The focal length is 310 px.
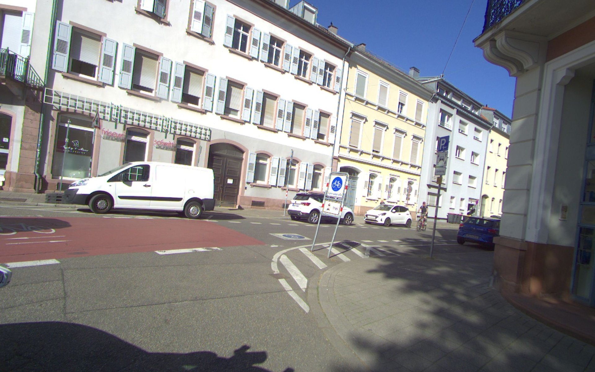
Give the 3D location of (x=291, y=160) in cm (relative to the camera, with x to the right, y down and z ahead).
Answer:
(-52, -219, 2081)

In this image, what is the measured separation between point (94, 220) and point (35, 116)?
7.68 metres

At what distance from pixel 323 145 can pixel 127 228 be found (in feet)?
53.7

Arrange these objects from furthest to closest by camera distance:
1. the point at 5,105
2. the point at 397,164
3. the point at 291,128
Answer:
the point at 397,164 > the point at 291,128 > the point at 5,105

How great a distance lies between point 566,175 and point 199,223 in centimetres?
977

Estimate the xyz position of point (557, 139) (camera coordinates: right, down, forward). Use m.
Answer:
(4.03, -0.82, 4.77)

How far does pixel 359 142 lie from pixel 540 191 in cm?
2015

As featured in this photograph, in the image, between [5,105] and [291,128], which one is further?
[291,128]

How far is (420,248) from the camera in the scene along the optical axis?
11877 millimetres

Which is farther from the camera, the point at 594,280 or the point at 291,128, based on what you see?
the point at 291,128

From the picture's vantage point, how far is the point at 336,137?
2286 centimetres

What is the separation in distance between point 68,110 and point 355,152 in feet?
60.1

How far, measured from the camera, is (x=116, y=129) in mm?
14407

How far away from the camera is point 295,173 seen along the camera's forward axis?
21152 millimetres

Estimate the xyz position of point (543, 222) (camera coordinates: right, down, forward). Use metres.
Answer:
(3.84, 0.43, 4.81)

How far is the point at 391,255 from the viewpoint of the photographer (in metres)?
9.60

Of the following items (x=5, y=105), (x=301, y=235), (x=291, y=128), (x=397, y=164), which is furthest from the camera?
(x=397, y=164)

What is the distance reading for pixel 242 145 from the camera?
60.3 feet

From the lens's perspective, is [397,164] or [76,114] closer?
[76,114]

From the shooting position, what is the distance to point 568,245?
489 cm

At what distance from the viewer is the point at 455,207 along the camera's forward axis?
114 feet

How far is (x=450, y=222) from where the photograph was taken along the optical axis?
109 feet

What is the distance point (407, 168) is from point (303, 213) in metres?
16.9
